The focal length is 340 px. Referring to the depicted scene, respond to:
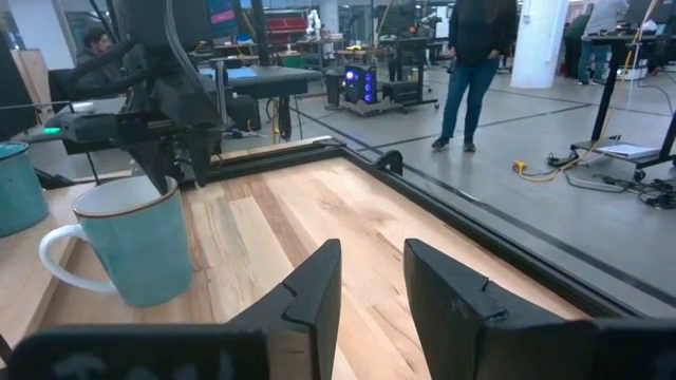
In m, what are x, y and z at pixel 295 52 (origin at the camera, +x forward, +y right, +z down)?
(4.805, -0.621, -1.954)

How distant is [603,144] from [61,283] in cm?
364.1

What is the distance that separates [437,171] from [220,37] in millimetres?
2254

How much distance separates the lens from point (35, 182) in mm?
446

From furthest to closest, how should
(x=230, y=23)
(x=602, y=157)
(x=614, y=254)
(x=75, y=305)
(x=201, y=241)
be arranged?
(x=602, y=157), (x=614, y=254), (x=230, y=23), (x=201, y=241), (x=75, y=305)

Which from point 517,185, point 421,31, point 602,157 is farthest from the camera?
point 421,31

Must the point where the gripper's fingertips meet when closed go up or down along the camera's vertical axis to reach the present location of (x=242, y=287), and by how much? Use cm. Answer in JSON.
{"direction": "down", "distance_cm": 9.0}

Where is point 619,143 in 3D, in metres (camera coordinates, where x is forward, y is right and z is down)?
(2.894, 2.390, -0.412)

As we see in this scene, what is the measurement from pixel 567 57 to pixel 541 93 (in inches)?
31.15

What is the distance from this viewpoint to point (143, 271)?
34.2 cm

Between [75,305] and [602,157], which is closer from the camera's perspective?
[75,305]

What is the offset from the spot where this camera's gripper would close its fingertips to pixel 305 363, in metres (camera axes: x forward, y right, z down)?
(-0.055, -0.016, 0.009)

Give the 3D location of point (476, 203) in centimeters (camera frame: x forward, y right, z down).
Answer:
(232.2, 93.3, 8.1)

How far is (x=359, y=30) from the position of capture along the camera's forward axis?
15.591 feet

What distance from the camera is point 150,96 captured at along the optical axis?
329 mm

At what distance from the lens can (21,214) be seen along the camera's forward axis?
1.395ft

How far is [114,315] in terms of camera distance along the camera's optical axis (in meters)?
0.354

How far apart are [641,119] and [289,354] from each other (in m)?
4.706

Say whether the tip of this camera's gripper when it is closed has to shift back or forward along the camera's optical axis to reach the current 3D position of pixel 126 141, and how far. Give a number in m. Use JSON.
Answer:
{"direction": "forward", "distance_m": 0.208}

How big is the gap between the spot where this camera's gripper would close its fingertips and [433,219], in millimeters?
415

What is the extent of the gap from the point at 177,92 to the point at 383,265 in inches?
11.24

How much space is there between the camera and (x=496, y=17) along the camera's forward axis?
2.620m

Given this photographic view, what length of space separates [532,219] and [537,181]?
0.613 m

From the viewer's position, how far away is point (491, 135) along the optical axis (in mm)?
3570

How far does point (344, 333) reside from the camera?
0.320m

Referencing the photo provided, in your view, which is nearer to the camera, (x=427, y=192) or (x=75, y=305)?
(x=75, y=305)

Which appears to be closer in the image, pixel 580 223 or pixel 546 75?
pixel 580 223
